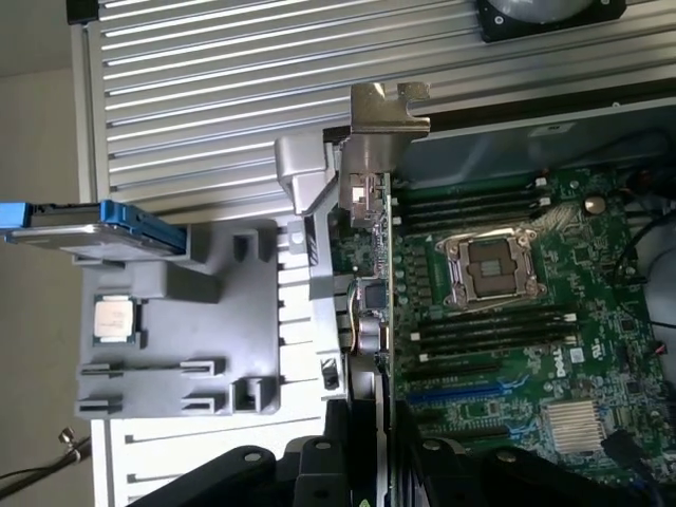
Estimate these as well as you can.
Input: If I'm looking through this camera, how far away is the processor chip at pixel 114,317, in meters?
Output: 0.438
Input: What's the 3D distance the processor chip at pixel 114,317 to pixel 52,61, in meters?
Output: 1.539
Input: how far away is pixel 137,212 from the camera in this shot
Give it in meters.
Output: 0.341
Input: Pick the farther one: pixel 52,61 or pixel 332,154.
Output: pixel 52,61
